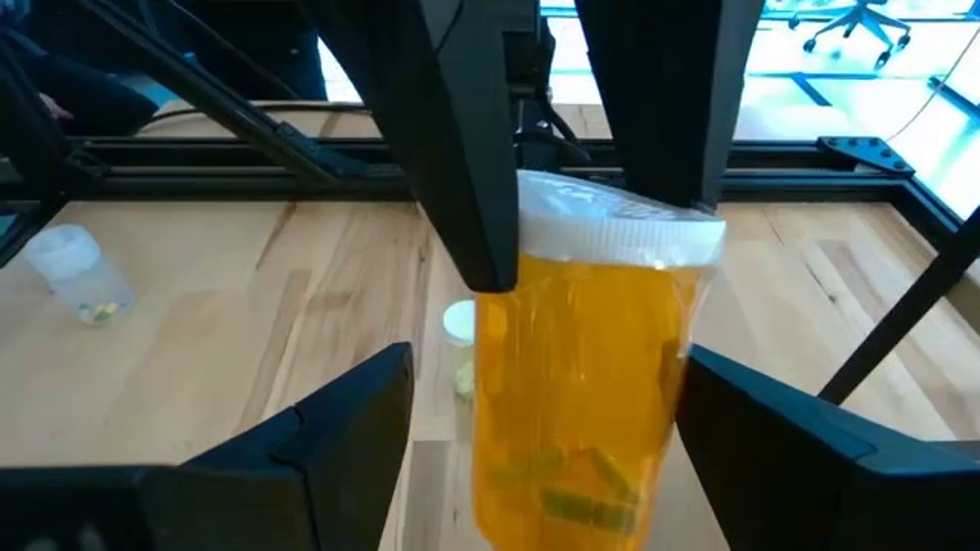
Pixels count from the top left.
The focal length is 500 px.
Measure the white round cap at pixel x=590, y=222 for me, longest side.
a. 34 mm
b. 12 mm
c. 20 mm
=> a
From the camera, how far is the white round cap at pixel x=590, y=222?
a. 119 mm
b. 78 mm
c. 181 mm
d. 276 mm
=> b
